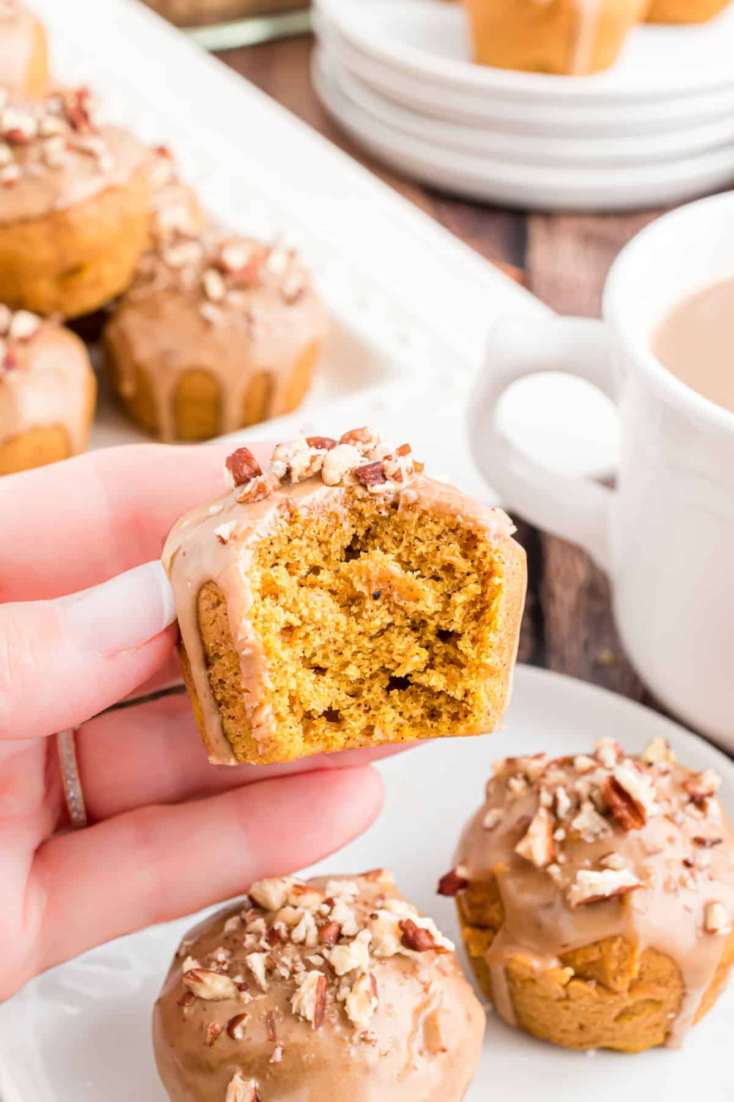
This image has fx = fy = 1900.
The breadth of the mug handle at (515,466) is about 26 millimetres.
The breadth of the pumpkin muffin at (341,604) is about 46 millimetres.
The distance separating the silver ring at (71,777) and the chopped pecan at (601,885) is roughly 87 millimetres.
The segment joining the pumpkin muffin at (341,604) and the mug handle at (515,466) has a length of 85 millimetres.
